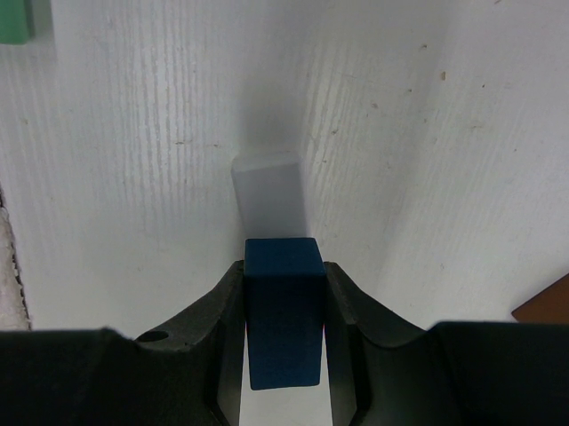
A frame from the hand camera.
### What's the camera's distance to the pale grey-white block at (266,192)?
About 0.15 metres.

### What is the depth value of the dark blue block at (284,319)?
About 0.13 metres.

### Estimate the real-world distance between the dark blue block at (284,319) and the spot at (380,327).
About 0.06 metres.

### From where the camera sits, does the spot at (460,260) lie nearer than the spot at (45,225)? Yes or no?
No.

